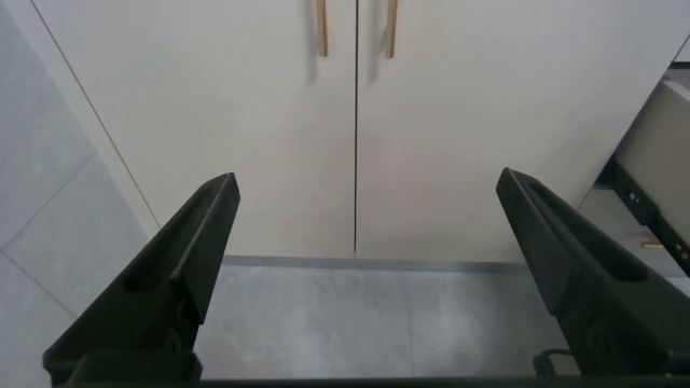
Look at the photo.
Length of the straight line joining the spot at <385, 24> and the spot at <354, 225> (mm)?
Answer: Around 386 mm.
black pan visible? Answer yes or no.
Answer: no
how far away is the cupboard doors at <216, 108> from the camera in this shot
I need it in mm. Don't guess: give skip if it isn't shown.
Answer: It's 513 mm away.
